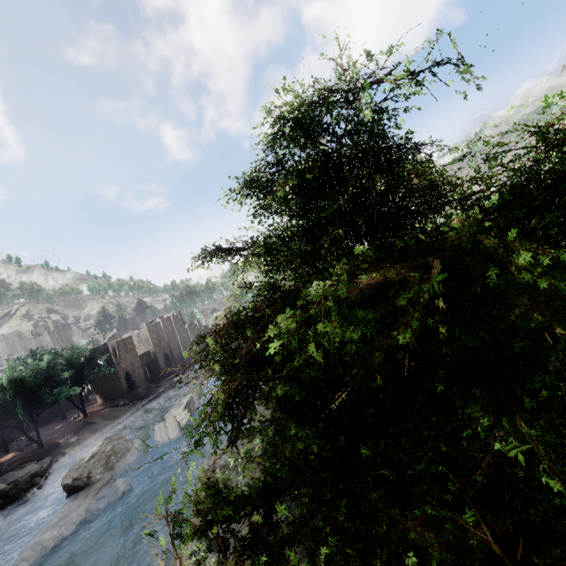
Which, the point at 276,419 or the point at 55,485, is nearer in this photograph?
the point at 276,419

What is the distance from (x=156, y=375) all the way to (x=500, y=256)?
2691 inches

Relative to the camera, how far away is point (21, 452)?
36.6 m

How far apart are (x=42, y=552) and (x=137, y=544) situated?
23.1 feet

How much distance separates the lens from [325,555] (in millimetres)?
3293

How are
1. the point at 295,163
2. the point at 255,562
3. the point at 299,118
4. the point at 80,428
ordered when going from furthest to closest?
the point at 80,428 > the point at 295,163 > the point at 299,118 > the point at 255,562

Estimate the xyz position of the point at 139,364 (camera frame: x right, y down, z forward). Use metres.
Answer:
(-28.33, 16.12, 55.78)

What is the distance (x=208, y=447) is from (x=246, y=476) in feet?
86.8

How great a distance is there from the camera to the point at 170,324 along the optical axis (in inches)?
2712

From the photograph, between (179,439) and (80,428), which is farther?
(80,428)

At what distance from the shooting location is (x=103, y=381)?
167 ft

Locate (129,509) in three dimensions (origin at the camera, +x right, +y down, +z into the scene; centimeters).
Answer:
(-1175, 1737, 2167)

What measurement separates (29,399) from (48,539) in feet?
72.2

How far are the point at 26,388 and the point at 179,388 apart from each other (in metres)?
23.1

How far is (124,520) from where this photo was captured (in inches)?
774

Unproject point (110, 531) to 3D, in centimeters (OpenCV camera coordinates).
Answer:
(-1218, 1757, 2005)

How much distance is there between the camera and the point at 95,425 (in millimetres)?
41312

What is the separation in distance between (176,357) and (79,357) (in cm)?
2390

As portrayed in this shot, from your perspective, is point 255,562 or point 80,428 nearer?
point 255,562

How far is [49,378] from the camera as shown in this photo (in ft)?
119

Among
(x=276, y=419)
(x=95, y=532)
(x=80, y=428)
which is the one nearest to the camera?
(x=276, y=419)

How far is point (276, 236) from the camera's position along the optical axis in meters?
6.69

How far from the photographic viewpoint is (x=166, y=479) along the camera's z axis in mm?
24328
